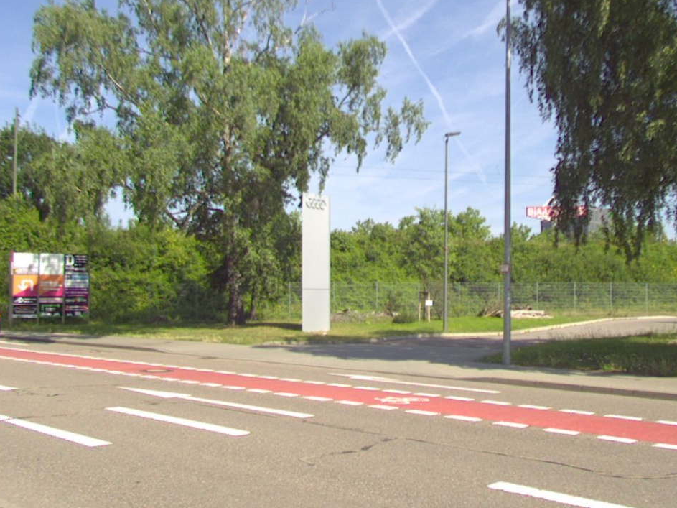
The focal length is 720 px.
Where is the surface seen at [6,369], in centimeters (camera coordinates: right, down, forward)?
(-758, 259, 1660)

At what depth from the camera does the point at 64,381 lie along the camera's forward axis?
1409cm

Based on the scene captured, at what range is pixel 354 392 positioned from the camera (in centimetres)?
1242

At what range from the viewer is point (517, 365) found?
17.2m

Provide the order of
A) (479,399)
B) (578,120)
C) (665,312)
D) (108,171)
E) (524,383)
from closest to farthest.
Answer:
(479,399), (524,383), (578,120), (108,171), (665,312)

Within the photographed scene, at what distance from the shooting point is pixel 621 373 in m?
15.3

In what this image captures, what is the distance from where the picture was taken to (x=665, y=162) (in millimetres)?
16078

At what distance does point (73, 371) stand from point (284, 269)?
1563 cm

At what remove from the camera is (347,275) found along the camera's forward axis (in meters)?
49.4

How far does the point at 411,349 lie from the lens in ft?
79.4

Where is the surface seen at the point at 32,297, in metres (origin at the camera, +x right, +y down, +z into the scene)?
(-16.46, 2.26, 39.12)

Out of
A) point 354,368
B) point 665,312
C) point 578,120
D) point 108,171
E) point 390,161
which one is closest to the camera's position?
point 578,120

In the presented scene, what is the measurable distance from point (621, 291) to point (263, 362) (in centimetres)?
3774

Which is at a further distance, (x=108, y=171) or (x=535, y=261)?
(x=535, y=261)

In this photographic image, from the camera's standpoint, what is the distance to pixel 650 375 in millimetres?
14881

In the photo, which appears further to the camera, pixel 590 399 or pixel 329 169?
pixel 329 169

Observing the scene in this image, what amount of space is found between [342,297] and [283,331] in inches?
664

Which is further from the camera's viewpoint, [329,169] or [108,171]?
[329,169]

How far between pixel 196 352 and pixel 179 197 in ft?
36.6

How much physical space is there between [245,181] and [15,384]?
67.3 ft

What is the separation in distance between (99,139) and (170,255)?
21.3 m

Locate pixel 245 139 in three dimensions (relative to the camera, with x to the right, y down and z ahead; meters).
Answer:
(-4.13, -4.94, 32.37)

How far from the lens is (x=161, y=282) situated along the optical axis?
149ft
